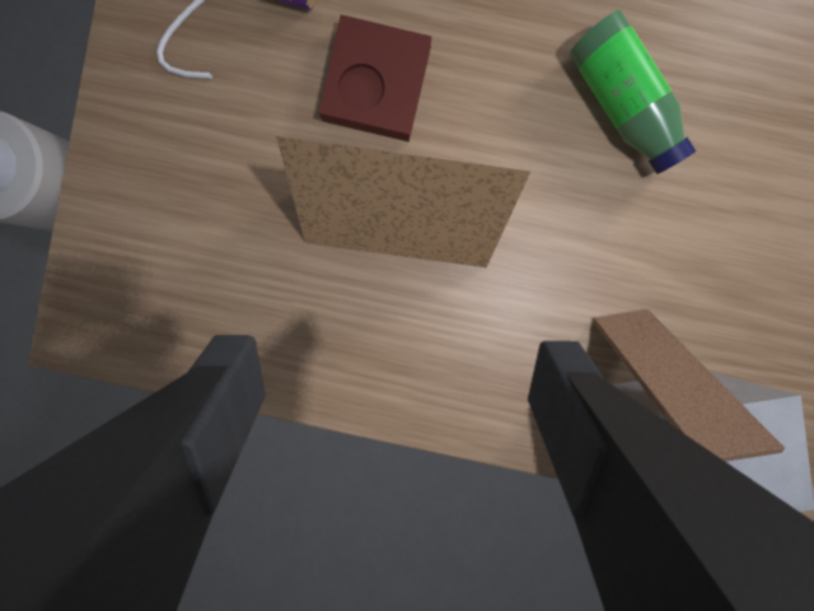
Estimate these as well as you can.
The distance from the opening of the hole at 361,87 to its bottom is 0.5 cm.
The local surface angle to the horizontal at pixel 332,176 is 62 degrees.
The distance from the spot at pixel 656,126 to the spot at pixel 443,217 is 18.0 cm.
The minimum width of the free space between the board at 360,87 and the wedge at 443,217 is 4.3 cm.
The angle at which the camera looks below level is 88 degrees.
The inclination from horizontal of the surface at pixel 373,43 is 0 degrees.
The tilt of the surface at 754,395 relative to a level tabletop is 89 degrees.
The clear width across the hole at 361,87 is 3.8 cm.
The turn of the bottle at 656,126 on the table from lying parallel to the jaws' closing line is 55 degrees.
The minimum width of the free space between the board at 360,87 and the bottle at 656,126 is 11.2 cm.
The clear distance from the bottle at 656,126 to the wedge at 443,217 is 11.2 cm.
